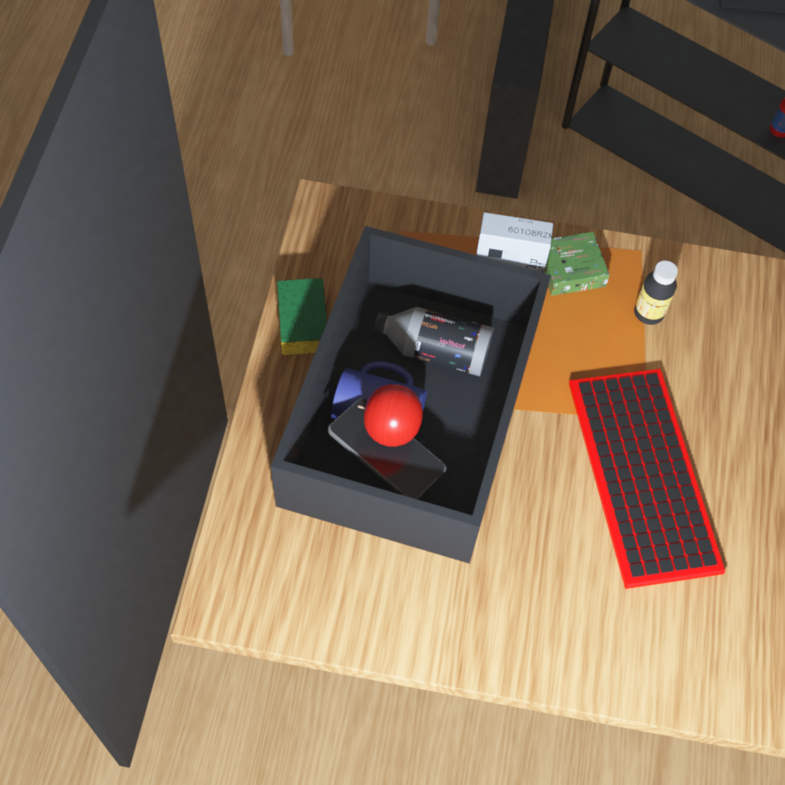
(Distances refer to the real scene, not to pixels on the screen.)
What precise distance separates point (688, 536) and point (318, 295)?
1.942ft

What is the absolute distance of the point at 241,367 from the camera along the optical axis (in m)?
2.644

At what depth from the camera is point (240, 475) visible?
155.5 cm

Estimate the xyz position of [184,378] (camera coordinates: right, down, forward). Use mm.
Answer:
(-368, -24, 2105)

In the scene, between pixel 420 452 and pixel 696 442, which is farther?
pixel 696 442

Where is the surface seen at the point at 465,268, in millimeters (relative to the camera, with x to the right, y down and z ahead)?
(98, -168, 1607)

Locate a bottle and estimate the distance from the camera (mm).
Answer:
(656, 293), 1631 mm

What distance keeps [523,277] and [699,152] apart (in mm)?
1594

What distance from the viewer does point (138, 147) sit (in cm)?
160.1

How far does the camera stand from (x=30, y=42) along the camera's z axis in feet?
10.172

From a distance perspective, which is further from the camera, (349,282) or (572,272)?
(572,272)

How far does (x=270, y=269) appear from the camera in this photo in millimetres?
2777

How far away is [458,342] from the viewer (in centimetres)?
158.7

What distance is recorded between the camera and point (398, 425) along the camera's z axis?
4.726 feet

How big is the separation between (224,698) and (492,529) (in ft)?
3.181

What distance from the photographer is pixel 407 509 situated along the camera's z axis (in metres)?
1.419

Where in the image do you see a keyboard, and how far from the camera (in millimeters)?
(645, 480), 1554 millimeters

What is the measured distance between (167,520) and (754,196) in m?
1.674

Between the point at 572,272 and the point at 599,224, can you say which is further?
the point at 599,224
